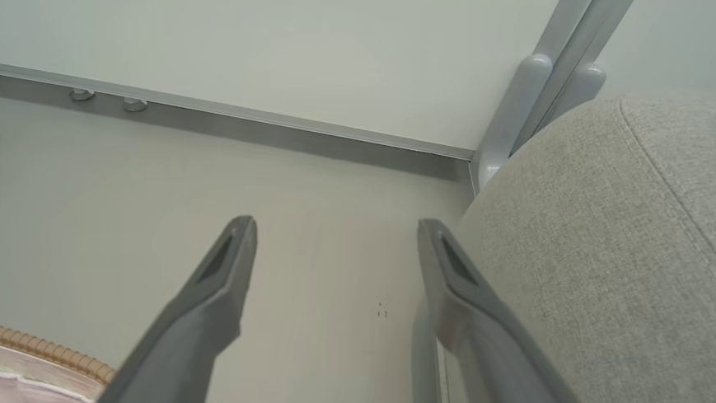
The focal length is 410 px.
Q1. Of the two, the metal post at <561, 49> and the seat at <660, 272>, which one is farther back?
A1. The metal post is the more distant one.

